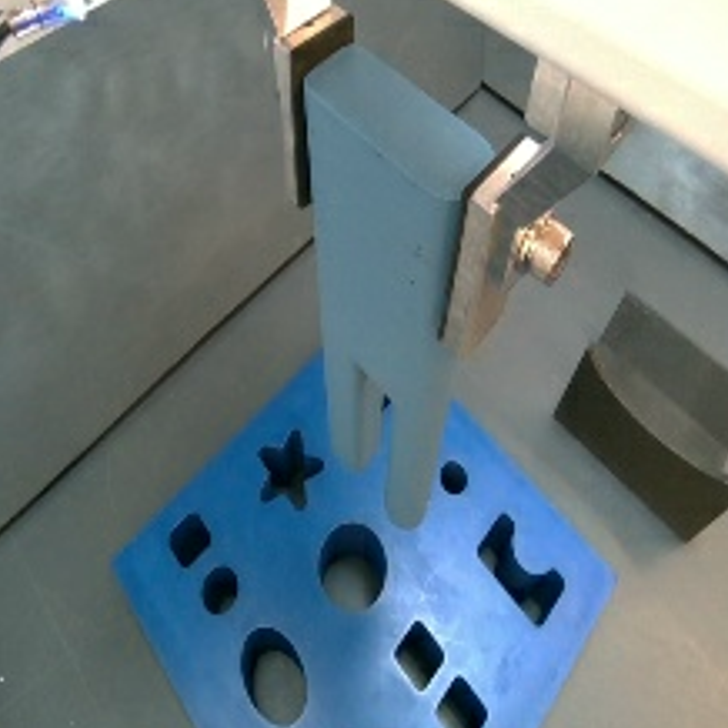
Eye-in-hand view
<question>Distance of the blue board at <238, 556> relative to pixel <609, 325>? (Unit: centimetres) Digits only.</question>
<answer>33.8</answer>
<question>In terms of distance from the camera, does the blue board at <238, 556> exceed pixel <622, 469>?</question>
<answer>no</answer>
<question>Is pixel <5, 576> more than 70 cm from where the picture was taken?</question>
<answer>no</answer>
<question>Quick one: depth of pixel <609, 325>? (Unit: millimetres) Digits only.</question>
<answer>455</answer>
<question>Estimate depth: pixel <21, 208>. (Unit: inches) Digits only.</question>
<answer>14.4</answer>
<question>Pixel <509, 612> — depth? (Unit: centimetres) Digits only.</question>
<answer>32.5</answer>
